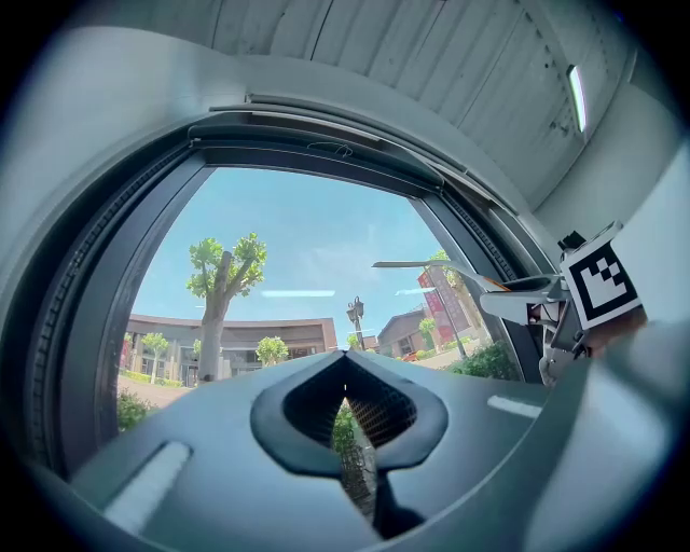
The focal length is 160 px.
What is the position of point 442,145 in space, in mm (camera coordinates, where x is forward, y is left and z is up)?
(1075, -838, 1092)

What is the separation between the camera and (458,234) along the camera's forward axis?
46.1cm

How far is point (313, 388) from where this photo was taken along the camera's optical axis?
0.072 metres

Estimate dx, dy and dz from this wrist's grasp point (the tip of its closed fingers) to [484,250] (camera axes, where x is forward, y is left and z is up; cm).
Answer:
(27.3, -39.0, 11.4)

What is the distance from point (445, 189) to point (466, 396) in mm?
689

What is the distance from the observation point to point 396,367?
0.078 metres

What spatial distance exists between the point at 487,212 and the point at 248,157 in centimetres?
245.6

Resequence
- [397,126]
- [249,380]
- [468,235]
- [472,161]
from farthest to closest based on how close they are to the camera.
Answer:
[472,161], [397,126], [468,235], [249,380]

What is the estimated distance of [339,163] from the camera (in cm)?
38.9

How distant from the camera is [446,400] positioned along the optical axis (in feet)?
0.159

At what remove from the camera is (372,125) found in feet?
2.868

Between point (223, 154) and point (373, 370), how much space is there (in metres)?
0.540

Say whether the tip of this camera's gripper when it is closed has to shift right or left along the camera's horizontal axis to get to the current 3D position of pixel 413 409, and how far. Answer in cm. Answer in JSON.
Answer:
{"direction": "right", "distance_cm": 1.8}

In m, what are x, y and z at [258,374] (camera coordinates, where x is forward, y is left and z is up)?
(0.069, 0.043, -0.052)

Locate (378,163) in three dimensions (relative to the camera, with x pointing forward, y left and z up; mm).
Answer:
(429, -101, 322)

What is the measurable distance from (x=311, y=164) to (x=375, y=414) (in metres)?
0.498

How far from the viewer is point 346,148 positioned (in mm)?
376

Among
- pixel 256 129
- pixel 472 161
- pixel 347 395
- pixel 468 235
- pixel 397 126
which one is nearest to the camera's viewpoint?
pixel 347 395

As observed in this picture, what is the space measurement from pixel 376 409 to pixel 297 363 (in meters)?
0.050

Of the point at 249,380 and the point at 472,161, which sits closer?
the point at 249,380

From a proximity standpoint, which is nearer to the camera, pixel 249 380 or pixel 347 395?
pixel 249 380

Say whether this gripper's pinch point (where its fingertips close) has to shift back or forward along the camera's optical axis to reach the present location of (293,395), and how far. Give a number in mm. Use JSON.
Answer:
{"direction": "back", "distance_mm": 50}

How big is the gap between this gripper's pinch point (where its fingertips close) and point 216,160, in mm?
553

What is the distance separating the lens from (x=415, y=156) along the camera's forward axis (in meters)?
0.685

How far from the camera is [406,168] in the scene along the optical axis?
1.530 ft

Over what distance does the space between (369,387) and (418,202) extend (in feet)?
2.235

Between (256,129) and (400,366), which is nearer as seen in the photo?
(400,366)
